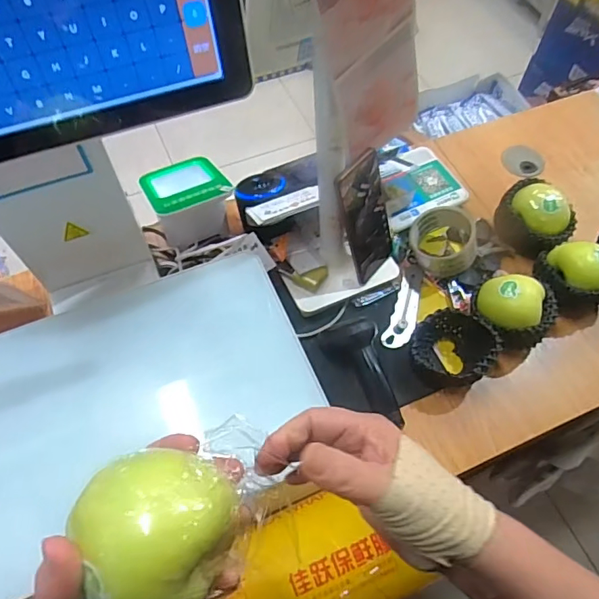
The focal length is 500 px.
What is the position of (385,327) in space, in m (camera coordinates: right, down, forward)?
(0.114, 0.037, 0.655)

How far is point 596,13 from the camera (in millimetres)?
1038

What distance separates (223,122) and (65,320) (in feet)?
6.124

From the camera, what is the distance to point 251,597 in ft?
1.378

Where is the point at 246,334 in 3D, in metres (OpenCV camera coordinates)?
(-0.057, 0.038, 0.536)

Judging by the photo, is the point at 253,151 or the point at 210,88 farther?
the point at 253,151

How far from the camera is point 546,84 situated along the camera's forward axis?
120.8 cm

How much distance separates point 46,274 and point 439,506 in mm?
496

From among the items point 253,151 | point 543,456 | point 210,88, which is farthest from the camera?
point 253,151

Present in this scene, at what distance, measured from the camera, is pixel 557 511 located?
1.388 meters

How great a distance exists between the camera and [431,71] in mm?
1727

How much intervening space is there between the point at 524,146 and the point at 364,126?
42.0cm

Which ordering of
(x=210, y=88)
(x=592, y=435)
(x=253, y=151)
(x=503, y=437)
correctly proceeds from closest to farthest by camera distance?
(x=210, y=88) → (x=503, y=437) → (x=592, y=435) → (x=253, y=151)

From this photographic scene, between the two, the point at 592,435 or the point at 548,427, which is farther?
the point at 592,435

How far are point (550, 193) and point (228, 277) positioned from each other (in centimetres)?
44.8

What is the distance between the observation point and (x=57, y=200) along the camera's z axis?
0.496 meters

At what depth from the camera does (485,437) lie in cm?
59.3

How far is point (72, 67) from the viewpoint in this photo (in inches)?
12.50

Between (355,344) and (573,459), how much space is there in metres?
0.528

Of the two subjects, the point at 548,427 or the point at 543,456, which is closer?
the point at 548,427

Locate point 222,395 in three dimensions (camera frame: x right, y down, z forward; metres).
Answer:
(-0.080, 0.100, 0.519)

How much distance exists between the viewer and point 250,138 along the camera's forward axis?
7.707 feet

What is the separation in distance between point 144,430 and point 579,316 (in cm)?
57.2
